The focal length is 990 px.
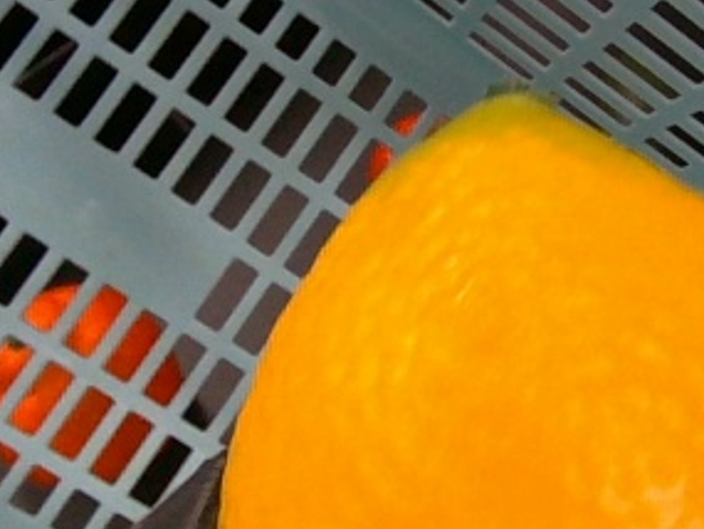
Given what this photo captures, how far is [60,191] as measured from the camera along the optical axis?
31.1 centimetres

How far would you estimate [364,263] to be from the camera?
7.6cm

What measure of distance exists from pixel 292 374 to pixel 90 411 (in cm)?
25.0

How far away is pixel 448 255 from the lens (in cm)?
7.1

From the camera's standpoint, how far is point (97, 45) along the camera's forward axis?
0.310 m

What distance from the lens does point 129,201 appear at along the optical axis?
312 millimetres

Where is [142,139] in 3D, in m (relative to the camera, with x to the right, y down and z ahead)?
(-0.064, -0.039, 0.317)

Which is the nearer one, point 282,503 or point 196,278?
point 282,503

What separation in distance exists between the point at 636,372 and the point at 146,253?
10.28 inches

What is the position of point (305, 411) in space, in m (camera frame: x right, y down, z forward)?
(-0.003, 0.011, 0.073)

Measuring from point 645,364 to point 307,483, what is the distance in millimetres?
25

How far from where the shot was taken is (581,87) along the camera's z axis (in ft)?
0.923

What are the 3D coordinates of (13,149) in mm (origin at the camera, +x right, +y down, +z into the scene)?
(-100, -34, 311)

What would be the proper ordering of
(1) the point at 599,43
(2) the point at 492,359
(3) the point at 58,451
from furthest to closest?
(3) the point at 58,451 → (1) the point at 599,43 → (2) the point at 492,359

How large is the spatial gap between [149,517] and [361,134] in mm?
240

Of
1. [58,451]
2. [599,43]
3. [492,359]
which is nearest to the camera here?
[492,359]

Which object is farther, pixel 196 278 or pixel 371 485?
pixel 196 278

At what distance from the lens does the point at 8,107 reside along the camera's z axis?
12.25 inches

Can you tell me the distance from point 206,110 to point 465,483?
10.41 inches

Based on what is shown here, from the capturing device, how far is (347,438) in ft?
0.225

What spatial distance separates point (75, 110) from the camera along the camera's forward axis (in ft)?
1.068

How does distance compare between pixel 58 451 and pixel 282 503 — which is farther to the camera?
pixel 58 451

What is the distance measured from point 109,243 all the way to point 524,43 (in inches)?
5.44
